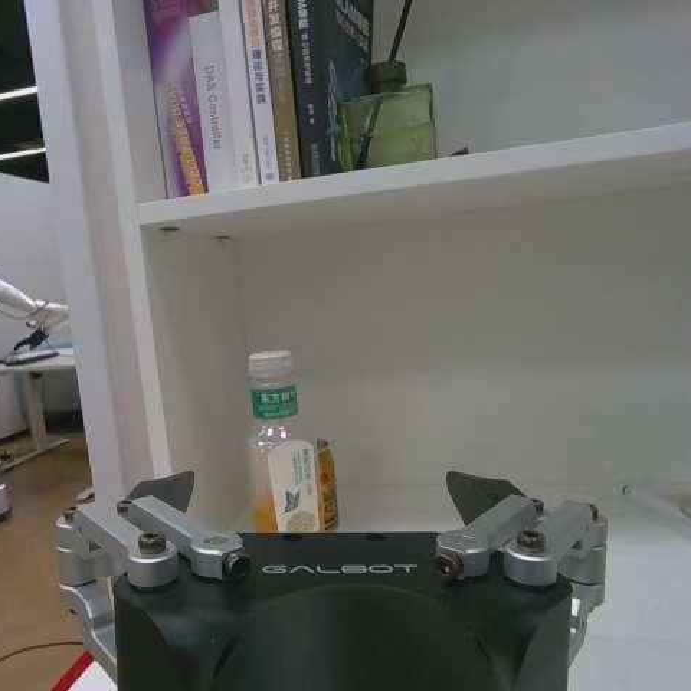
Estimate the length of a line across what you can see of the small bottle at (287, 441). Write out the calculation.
Actual size ≈ 5.9 cm
Opposite edges: (246, 445), (310, 439)
Size in pixels = sqrt((310 - 246)^2 + (445 - 439)^2) = 64 px
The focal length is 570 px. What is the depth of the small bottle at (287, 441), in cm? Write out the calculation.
Depth = focal length * actual size / size in pixels = 570 * 5.9 / 64 = 52.5 cm
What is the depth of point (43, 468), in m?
3.58
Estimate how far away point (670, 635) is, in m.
0.39
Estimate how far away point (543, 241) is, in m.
0.63
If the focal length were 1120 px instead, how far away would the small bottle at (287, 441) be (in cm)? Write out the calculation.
Depth = focal length * actual size / size in pixels = 1120 * 5.9 / 64 = 103.2 cm
